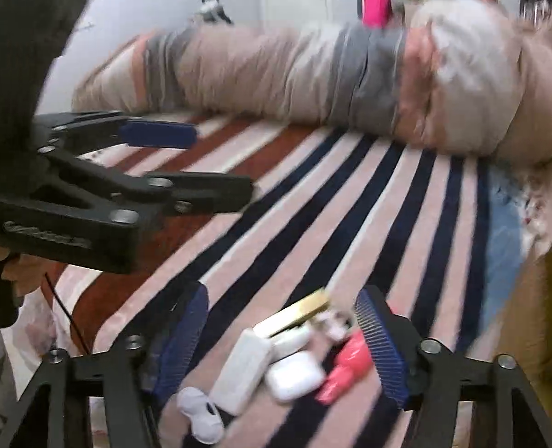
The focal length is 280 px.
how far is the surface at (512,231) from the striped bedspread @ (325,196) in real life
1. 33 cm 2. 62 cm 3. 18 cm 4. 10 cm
1
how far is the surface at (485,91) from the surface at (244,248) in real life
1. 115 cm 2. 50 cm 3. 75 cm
2
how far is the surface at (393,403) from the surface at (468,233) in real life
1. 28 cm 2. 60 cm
1
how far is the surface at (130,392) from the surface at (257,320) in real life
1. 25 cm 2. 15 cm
1
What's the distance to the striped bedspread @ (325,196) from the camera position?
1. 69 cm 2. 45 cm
2
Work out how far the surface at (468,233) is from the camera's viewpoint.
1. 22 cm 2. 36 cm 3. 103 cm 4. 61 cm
2
